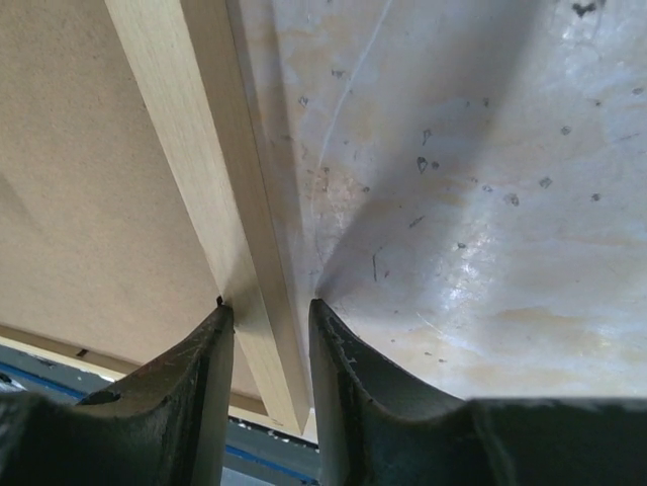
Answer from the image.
The spot at pixel (x=432, y=206) closer than the spot at pixel (x=34, y=227)? Yes or no? Answer: Yes
Camera distance of the rail @ (x=199, y=152)? Answer: 3.7 inches
How far is the rail @ (x=199, y=152) from the spot at pixel (x=82, y=380)? Answer: 11.7 inches
Which has more distance from the camera: the spot at pixel (x=82, y=380) or the spot at pixel (x=634, y=229)? Answer: The spot at pixel (x=82, y=380)
